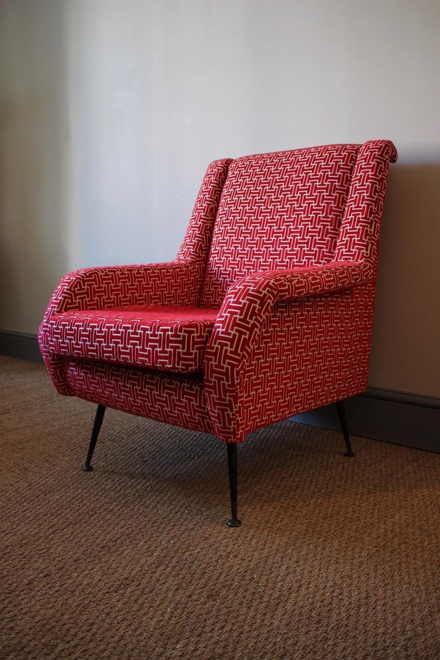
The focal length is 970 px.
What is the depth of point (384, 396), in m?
3.545
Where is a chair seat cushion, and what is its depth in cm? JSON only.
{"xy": [134, 336], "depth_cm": 277.2}
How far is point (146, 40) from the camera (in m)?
4.241
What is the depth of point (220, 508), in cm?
290.0
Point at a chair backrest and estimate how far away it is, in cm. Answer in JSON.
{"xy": [278, 213], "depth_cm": 336.5}
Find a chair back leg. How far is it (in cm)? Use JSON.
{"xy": [344, 428], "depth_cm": 331.5}
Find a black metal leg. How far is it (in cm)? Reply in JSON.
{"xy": [232, 484], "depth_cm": 277.2}
